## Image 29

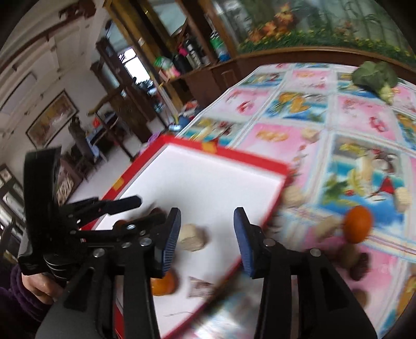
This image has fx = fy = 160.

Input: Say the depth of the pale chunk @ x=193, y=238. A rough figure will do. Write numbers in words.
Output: fourteen centimetres
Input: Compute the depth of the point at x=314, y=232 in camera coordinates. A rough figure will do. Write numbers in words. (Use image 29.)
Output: eleven centimetres
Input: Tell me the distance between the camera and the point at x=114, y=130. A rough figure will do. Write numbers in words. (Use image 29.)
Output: three hundred forty-nine centimetres
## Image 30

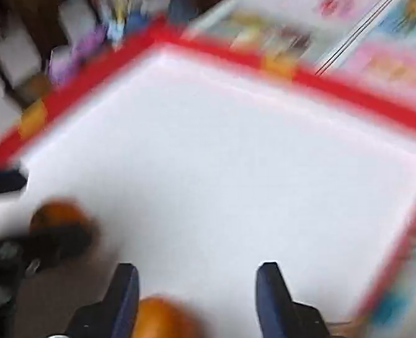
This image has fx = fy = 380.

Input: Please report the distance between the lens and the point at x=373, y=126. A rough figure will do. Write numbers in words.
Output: twenty-two centimetres
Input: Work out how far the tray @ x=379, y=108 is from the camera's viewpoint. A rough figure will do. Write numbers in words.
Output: twenty-one centimetres
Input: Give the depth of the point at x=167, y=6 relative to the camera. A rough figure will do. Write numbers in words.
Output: one hundred sixty-seven centimetres
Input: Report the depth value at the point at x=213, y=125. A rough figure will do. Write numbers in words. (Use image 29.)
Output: thirty-three centimetres
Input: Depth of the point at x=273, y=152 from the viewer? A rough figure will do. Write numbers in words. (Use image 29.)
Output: twenty-one centimetres
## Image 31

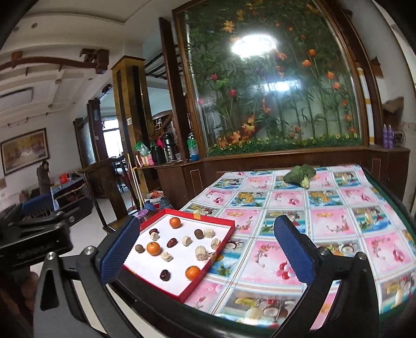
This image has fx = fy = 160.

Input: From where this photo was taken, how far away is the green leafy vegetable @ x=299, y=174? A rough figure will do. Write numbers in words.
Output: fifty-seven centimetres
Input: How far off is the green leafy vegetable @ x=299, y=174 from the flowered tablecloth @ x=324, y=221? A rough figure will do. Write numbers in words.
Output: twenty-seven centimetres
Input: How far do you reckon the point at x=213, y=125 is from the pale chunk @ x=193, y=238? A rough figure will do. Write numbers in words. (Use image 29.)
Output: twenty-five centimetres
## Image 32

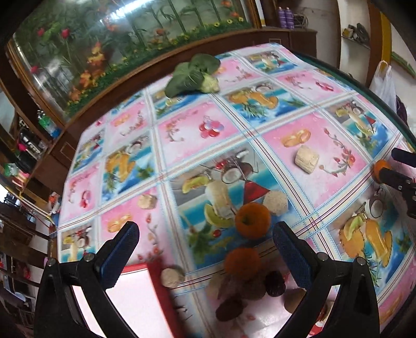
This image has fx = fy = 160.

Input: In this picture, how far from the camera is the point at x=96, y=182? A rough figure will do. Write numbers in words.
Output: twenty-eight centimetres
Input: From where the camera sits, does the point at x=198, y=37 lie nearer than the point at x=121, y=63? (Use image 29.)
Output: yes
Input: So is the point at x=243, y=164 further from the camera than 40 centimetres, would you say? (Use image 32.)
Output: no
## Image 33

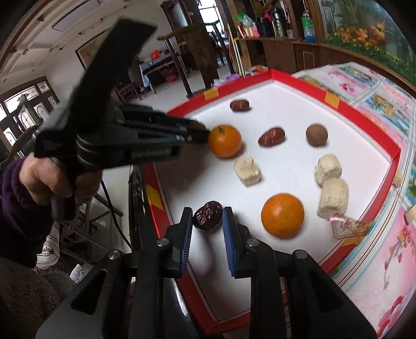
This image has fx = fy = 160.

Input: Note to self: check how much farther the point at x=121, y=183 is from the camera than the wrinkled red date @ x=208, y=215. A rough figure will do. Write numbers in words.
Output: one hundred thirty-four centimetres
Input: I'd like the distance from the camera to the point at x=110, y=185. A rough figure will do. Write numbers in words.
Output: one hundred fifty centimetres
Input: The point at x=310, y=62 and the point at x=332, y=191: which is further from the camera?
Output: the point at x=310, y=62
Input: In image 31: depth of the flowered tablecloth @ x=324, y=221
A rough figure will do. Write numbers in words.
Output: thirty-three centimetres
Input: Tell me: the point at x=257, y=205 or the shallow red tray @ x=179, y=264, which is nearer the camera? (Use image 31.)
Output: the shallow red tray @ x=179, y=264
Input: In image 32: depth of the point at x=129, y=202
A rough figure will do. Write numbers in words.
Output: twenty-three centimetres
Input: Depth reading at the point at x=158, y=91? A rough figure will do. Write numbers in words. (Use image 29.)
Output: one hundred ninety-four centimetres
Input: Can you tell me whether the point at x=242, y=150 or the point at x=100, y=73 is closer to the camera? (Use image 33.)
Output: the point at x=100, y=73
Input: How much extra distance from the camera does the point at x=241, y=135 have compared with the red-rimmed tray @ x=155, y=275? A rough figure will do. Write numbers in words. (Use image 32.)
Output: nine centimetres
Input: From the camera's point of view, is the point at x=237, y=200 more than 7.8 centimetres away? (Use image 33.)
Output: yes
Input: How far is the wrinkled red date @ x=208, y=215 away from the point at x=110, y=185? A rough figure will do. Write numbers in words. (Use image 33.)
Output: one hundred seventy-three centimetres
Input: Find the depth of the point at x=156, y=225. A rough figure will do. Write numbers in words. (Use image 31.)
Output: forty-nine centimetres
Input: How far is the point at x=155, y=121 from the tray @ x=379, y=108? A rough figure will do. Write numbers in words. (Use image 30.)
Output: fifteen centimetres
